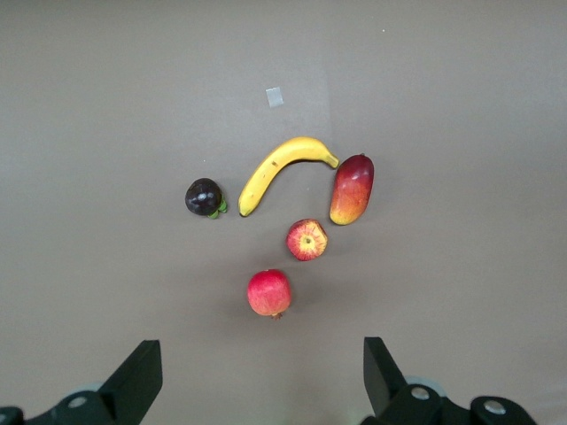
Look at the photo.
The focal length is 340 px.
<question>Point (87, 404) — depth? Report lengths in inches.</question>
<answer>4.0</answer>
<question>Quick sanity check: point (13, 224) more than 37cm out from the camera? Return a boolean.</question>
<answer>True</answer>
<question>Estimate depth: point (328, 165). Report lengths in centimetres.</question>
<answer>60.4</answer>
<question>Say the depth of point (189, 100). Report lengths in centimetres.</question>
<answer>58.1</answer>
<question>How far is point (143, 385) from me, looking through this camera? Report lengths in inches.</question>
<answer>5.2</answer>
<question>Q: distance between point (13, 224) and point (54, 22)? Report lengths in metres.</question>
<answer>0.350</answer>
